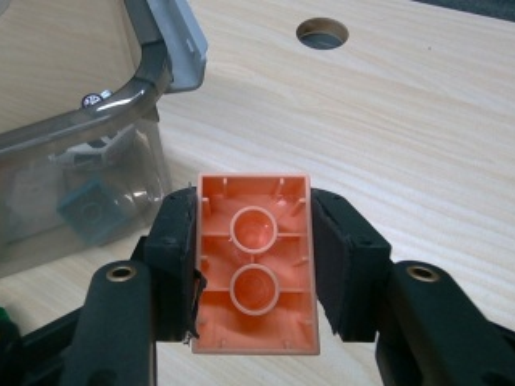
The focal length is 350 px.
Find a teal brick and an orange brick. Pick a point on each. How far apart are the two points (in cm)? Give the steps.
Teal brick: at (92, 211), depth ≈ 19.9 cm
Orange brick: at (255, 261), depth ≈ 9.4 cm
Offset across the image ≈ 8.3 cm
Depth offset = 19.9 - 9.4 = 10.5 cm
Straight-line distance = √(offset across the image² + depth offset²) = √(8.3² + 10.5²) = 13.4 cm
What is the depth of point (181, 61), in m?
0.18
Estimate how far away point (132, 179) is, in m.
0.19
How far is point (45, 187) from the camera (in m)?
0.16
